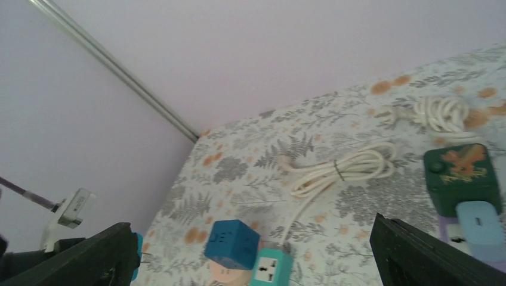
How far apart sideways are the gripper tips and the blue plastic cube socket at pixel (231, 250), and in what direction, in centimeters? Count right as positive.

-4.1

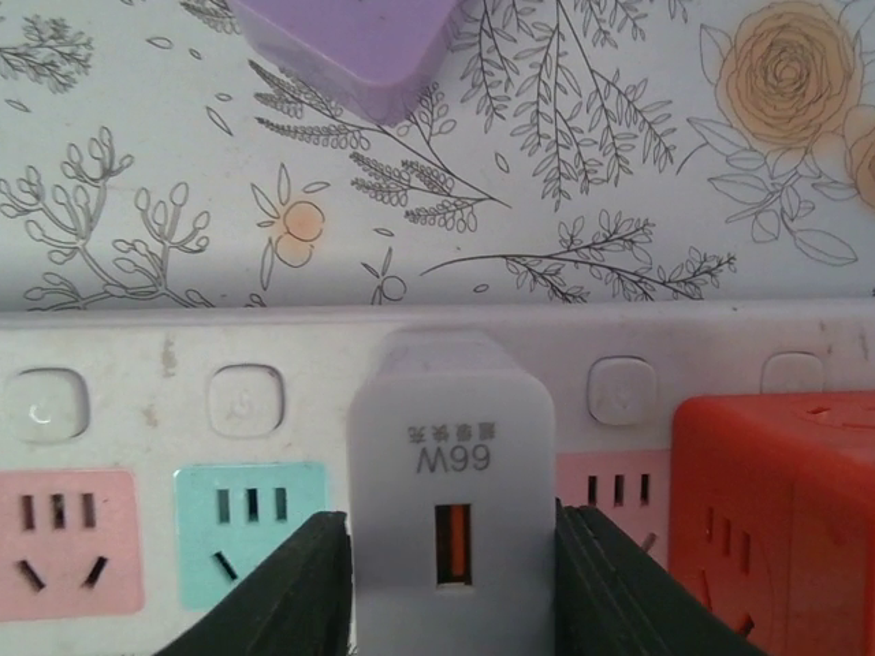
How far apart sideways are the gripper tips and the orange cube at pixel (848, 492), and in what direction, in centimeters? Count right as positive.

5.6

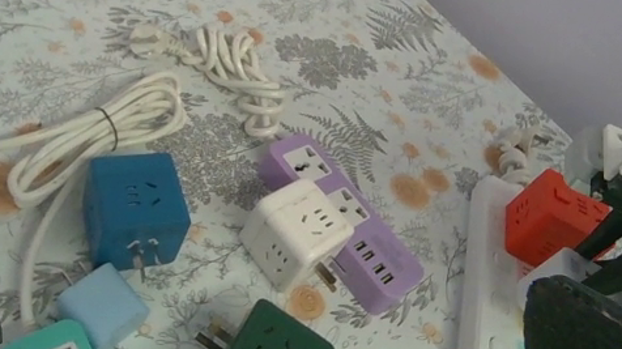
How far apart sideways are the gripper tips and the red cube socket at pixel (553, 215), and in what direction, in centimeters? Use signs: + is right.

24.0

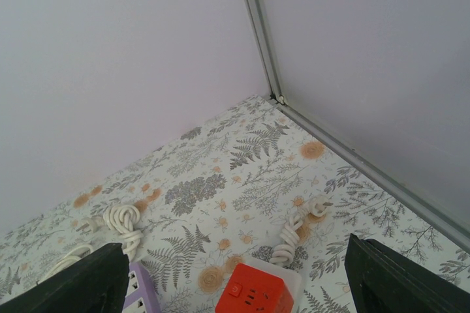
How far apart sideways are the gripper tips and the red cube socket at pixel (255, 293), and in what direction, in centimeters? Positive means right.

1.4

